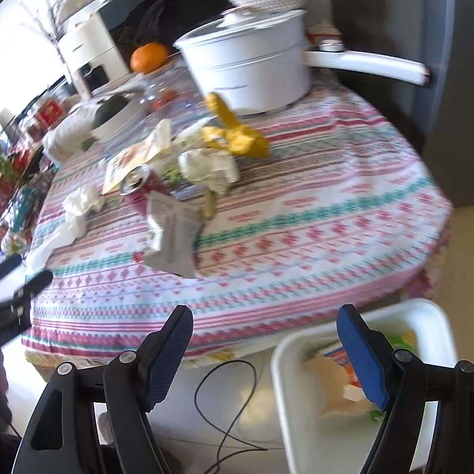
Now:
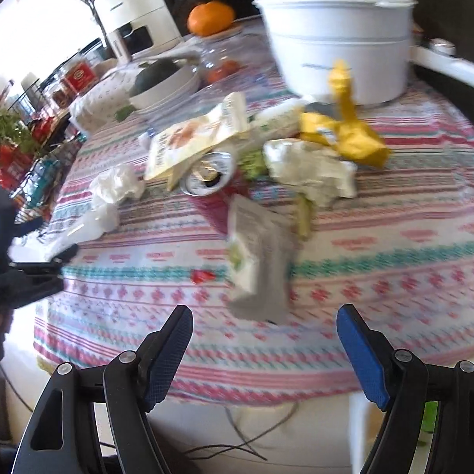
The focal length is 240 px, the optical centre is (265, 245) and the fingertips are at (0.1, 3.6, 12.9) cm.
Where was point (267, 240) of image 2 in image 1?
[174, 218]
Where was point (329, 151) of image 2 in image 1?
[223, 152]
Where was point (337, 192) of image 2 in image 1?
[226, 180]
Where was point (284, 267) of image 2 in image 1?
[192, 240]
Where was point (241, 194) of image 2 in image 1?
[157, 190]
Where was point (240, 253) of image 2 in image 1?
[153, 228]
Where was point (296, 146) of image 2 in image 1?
[195, 153]
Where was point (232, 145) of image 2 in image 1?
[160, 160]
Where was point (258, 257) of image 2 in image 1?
[164, 228]
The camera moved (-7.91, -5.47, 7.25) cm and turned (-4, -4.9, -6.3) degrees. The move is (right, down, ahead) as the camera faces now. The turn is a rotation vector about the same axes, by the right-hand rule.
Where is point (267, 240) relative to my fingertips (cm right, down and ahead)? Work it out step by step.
In image 1: (174, 218)
Lens distortion: too large to triangulate
Estimated depth ≈ 19.3 cm
Right of the camera = (x - centre x) × depth / focal length = (267 - 265) × 19.3 / 240 = 0.2 cm
Down from the camera = (y - centre y) × depth / focal length = (240 - 245) × 19.3 / 240 = -0.4 cm
Offset = (right, down, depth) - fingertips = (0.2, -0.4, 19.3) - (0.1, 3.6, 12.9) = (0.1, -4.0, 6.4) cm
Between the fingers? no
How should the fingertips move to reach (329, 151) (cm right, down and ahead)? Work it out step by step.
In image 1: (223, 152)
Lens distortion: too large to triangulate
Estimated depth ≈ 21.7 cm
Right of the camera ≈ 6.3 cm
Down from the camera ≈ -9.2 cm
Offset = (right, down, depth) - fingertips = (6.3, -9.2, 21.7) - (0.1, 3.6, 12.9) = (6.2, -12.8, 8.8) cm
Between the fingers? no
